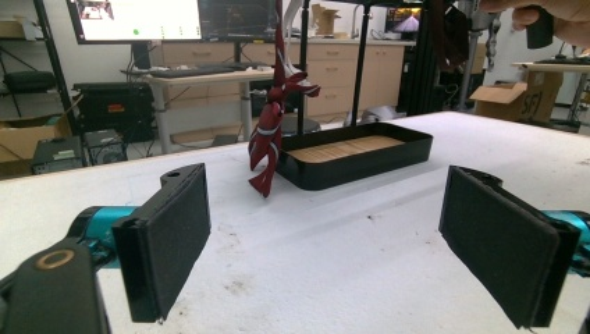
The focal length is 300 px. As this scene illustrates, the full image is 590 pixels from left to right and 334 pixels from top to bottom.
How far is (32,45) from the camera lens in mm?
2351

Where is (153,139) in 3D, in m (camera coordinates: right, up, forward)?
(-1.288, 0.247, 2.741)

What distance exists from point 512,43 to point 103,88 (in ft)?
14.827

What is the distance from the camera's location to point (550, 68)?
1.634 m

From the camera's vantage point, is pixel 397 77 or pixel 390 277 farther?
pixel 397 77

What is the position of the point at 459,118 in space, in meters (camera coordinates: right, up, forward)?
(0.336, 0.098, 0.614)

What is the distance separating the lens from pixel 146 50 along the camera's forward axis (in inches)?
62.69

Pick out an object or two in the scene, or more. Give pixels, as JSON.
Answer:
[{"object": "striped tie", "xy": [272, 139]}]

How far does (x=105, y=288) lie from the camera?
0.182m

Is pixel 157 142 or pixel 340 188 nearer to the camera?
pixel 340 188

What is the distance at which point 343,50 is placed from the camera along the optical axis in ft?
10.322

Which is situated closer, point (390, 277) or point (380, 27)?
point (390, 277)

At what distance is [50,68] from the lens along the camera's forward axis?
244.9cm

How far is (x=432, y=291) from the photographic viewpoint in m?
0.181

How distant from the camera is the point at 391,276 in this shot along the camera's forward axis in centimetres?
19.3

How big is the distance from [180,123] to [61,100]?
1207 mm

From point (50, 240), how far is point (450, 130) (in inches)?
22.39

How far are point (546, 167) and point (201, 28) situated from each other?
1.740 metres
